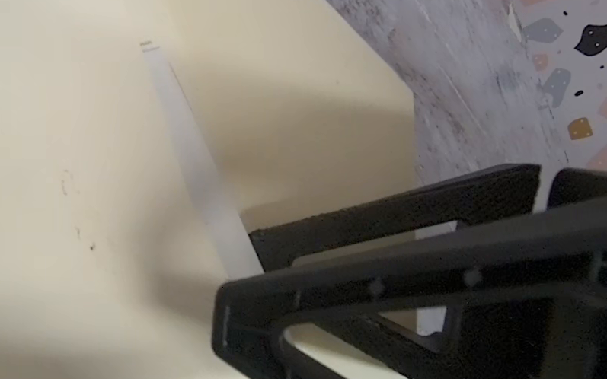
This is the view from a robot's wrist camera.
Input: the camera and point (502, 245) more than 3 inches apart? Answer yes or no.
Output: yes
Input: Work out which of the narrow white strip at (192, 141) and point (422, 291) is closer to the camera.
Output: point (422, 291)
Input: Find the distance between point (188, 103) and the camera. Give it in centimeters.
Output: 16 centimeters
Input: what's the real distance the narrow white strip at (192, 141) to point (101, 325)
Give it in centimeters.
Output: 6 centimeters
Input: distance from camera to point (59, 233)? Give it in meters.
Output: 0.11 meters
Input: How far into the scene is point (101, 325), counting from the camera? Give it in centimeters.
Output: 11 centimeters
